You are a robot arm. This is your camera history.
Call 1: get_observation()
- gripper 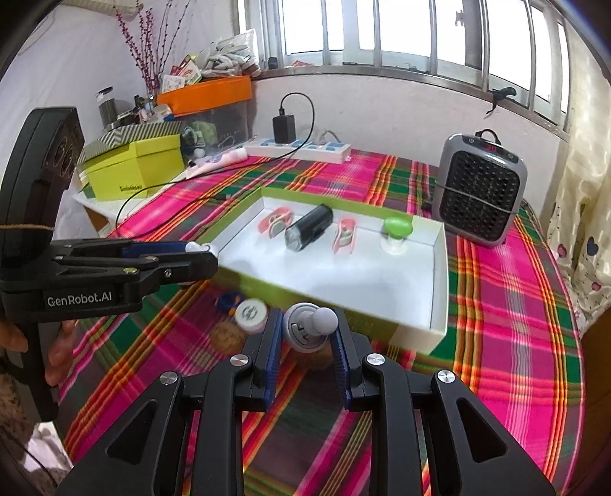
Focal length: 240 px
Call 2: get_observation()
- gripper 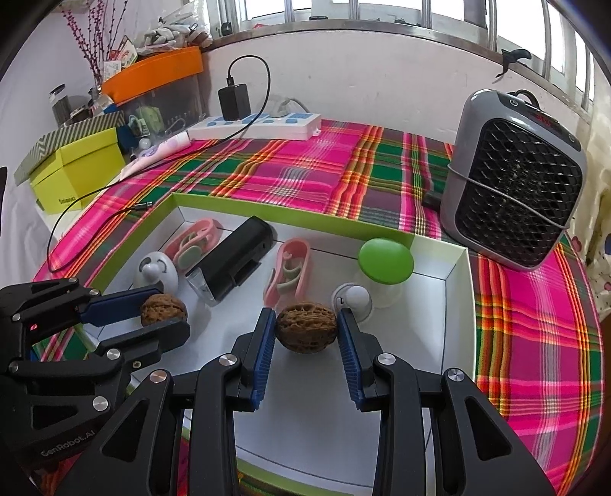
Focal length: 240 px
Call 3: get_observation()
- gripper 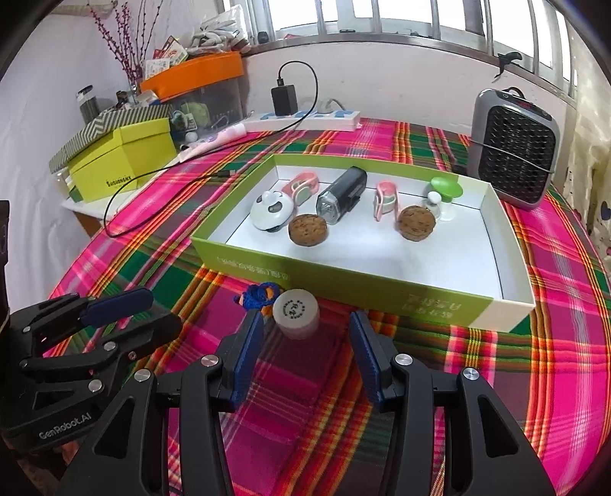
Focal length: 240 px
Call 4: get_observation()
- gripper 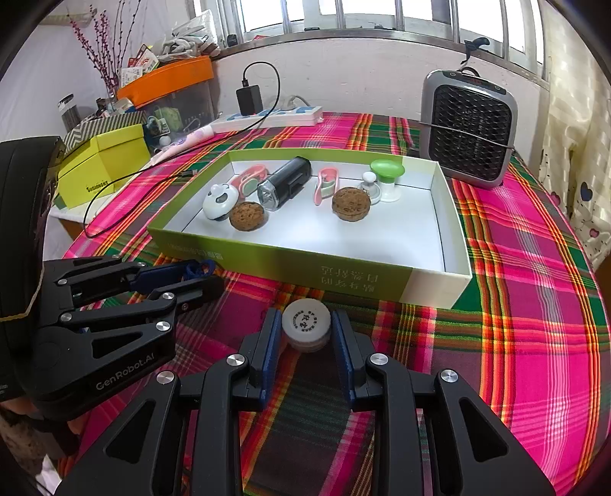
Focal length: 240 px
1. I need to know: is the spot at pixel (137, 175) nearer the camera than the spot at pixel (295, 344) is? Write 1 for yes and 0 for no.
0
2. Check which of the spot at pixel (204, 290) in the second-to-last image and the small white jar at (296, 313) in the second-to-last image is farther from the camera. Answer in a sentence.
Of the spot at pixel (204, 290) in the second-to-last image and the small white jar at (296, 313) in the second-to-last image, the more distant from the viewpoint is the spot at pixel (204, 290) in the second-to-last image.
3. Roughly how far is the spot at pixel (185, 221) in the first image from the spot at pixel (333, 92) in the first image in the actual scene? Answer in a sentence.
The spot at pixel (185, 221) in the first image and the spot at pixel (333, 92) in the first image are 491 mm apart.
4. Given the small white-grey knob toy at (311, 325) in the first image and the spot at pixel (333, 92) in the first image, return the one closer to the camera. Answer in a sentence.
Comparing the small white-grey knob toy at (311, 325) in the first image and the spot at pixel (333, 92) in the first image, the smaller distance from the camera belongs to the small white-grey knob toy at (311, 325) in the first image.
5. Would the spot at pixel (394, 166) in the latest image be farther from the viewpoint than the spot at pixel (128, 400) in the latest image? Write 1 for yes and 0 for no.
1
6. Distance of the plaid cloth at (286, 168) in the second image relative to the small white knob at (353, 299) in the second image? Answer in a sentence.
The distance of the small white knob at (353, 299) in the second image from the plaid cloth at (286, 168) in the second image is about 196 mm.
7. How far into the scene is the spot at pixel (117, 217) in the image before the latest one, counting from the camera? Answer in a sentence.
From the lens, the spot at pixel (117, 217) in the image before the latest one is about 290 mm away.
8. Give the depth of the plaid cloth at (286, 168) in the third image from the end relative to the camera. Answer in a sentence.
Relative to the camera, the plaid cloth at (286, 168) in the third image from the end sits at a depth of 261 mm.
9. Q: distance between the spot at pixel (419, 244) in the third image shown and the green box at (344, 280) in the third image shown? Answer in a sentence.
The distance from the spot at pixel (419, 244) in the third image shown to the green box at (344, 280) in the third image shown is 89 mm.
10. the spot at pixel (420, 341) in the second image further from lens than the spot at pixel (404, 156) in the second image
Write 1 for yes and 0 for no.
0
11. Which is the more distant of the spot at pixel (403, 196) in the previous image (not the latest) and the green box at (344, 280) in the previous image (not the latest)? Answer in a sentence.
Measured from the camera, the farther of the spot at pixel (403, 196) in the previous image (not the latest) and the green box at (344, 280) in the previous image (not the latest) is the spot at pixel (403, 196) in the previous image (not the latest).
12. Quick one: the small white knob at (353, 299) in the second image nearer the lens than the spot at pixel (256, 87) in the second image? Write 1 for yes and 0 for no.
1
